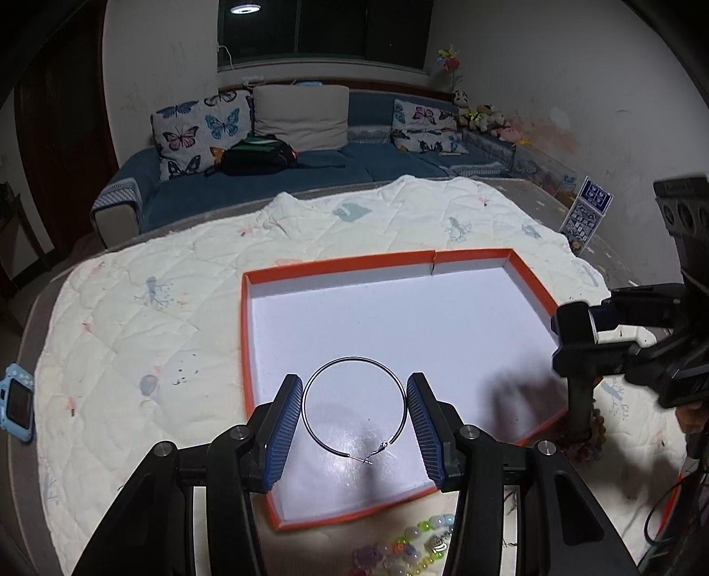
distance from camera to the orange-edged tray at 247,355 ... 6.8 in
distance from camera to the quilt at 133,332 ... 7.7 in
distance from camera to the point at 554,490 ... 1.8 in
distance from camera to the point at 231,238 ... 11.4 in
